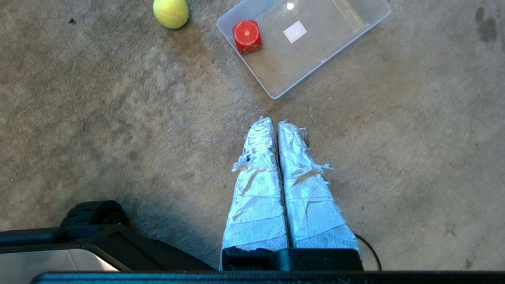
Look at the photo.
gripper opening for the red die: 4.9 cm
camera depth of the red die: 48.0 cm
